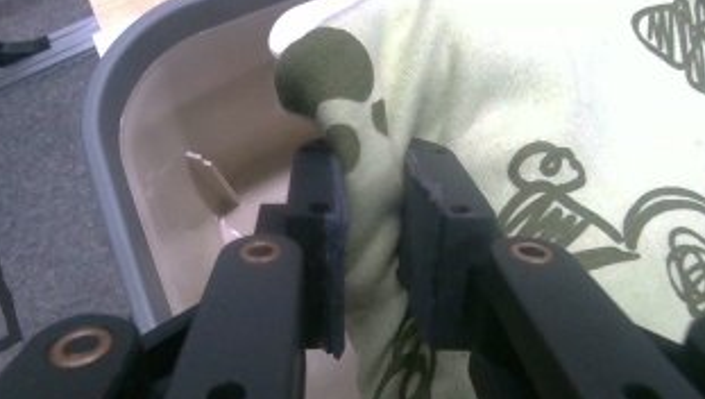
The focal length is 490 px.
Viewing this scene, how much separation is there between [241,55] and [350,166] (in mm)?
71

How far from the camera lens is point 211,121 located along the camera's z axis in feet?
0.551

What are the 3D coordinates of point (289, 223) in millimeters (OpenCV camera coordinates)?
(-11, 4, 87)

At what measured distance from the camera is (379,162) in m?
0.108

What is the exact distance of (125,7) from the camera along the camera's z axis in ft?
0.920

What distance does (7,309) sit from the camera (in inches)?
34.62

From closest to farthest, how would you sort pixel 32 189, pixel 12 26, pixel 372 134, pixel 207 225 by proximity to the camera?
pixel 372 134
pixel 207 225
pixel 32 189
pixel 12 26

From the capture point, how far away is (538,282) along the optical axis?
73 millimetres

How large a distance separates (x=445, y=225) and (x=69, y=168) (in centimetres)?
108.5

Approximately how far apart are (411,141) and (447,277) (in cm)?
3.9

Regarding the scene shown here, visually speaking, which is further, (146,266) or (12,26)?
(12,26)

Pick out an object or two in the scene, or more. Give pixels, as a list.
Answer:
- green cloth (536, 125)

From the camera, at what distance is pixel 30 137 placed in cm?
101.9

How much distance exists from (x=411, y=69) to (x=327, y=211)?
47 millimetres

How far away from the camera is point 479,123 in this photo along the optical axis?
124mm

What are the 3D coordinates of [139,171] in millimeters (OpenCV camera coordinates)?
(-60, -8, 136)

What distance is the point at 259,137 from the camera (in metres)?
0.182

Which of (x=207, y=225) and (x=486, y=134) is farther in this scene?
(x=207, y=225)
